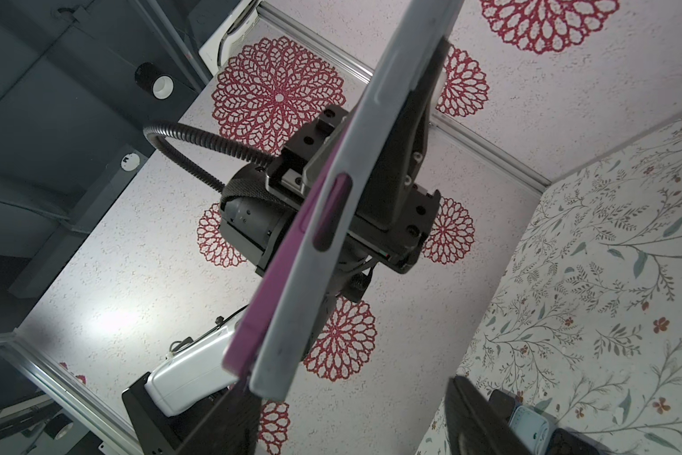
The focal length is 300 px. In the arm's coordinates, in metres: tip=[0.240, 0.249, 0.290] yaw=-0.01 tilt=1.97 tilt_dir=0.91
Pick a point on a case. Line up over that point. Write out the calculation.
Case: at (300, 314)
Where the gripper would land: below the image
Gap right in the image ≈ 0.010 m
Gap up in the image ≈ -0.021 m (measured in the arm's xy plane; from this camera angle, the point appears above the landing spot)
Image right, in the arm's axes = (cos(yaw), sin(yaw)) = (cos(-0.01), sin(-0.01)) = (1.000, -0.010)
Image up, in the arm's axes = (-sin(yaw), cos(yaw)) = (0.010, 1.000)
Move = gap right × image right + gap up × image up = 0.010 × (1.000, -0.010) + (-0.021) × (0.010, 1.000) = (0.010, -0.021) m
Goal = tip + move = (0.240, 0.249) + (0.010, -0.021) = (0.250, 0.228) m
Distance to move = √(0.010² + (-0.021)²) = 0.023 m
Already lined up (within 0.02 m)? 0.023 ≥ 0.02, so no
